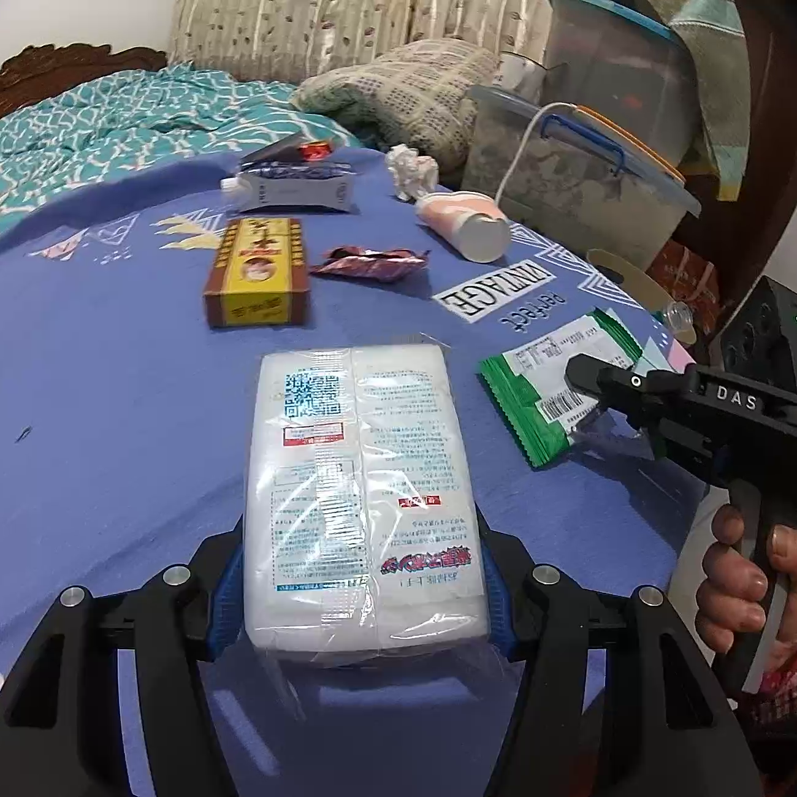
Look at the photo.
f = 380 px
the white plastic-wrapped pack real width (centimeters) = 6
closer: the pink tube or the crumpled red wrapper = crumpled red wrapper
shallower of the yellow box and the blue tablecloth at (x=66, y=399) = blue tablecloth
